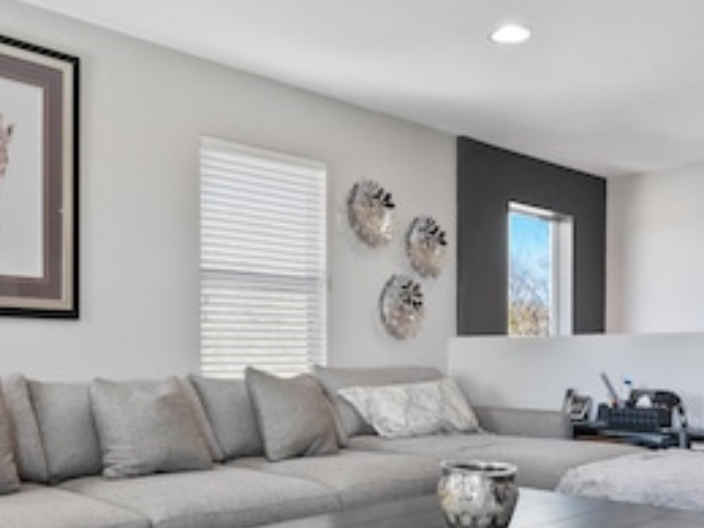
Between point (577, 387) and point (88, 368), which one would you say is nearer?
point (88, 368)

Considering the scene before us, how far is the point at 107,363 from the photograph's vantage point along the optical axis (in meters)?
3.59

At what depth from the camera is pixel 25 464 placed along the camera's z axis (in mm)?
2812

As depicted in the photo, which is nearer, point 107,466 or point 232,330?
point 107,466

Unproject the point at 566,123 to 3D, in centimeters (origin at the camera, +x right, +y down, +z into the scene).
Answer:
(133, -84, 533)

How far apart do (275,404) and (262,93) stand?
5.62ft

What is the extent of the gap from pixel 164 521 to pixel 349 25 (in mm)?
2347

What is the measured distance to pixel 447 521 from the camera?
2.19m

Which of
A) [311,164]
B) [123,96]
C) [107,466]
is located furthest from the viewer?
[311,164]

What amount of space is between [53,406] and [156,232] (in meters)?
1.11

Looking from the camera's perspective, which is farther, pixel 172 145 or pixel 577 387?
pixel 577 387

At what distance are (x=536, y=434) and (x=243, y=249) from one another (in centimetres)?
196

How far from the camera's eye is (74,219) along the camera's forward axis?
354 cm

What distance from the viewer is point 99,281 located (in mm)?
3620

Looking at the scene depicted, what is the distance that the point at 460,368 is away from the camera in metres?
5.36

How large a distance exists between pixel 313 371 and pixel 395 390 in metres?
0.46

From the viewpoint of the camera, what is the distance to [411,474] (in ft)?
10.9

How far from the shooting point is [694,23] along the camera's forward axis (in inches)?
150

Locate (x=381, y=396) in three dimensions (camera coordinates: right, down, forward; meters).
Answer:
(0.15, 0.72, 4.32)

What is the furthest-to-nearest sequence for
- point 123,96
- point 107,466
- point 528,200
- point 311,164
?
point 528,200 > point 311,164 > point 123,96 > point 107,466

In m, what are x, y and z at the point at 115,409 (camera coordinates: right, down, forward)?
(-0.94, 0.58, 3.09)

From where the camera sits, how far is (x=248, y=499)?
2.70 metres

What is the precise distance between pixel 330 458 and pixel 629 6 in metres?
2.29
